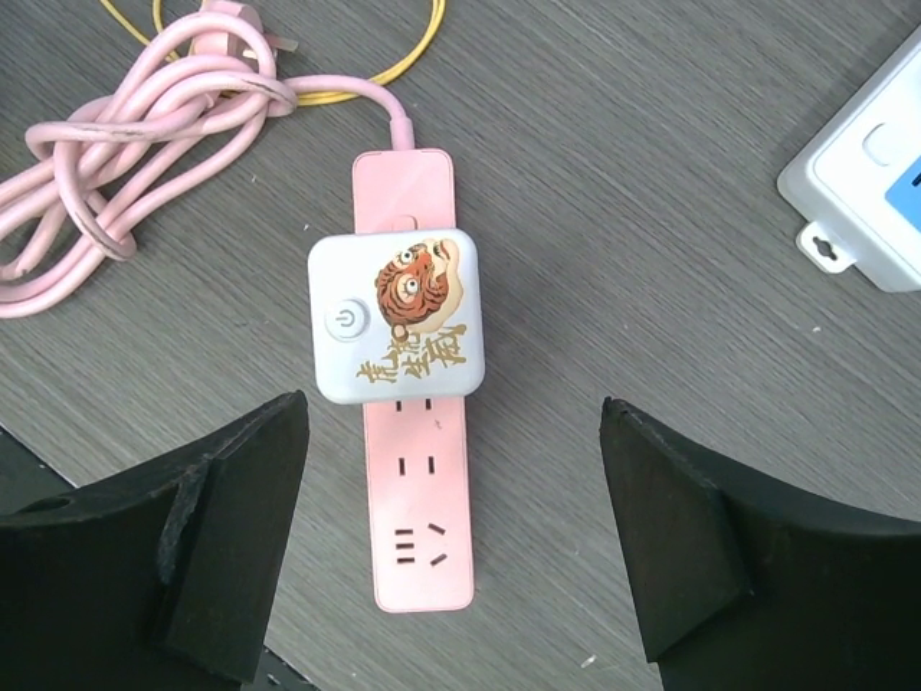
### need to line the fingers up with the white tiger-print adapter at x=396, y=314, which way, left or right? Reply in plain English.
For the white tiger-print adapter at x=396, y=314, it's left.

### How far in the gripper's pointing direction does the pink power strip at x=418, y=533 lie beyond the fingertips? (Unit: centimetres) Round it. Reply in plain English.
Something like 1 centimetre.

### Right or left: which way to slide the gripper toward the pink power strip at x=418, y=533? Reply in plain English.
Easy: left.

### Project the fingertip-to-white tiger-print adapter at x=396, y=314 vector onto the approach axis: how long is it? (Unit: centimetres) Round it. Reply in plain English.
About 4 centimetres along the axis.

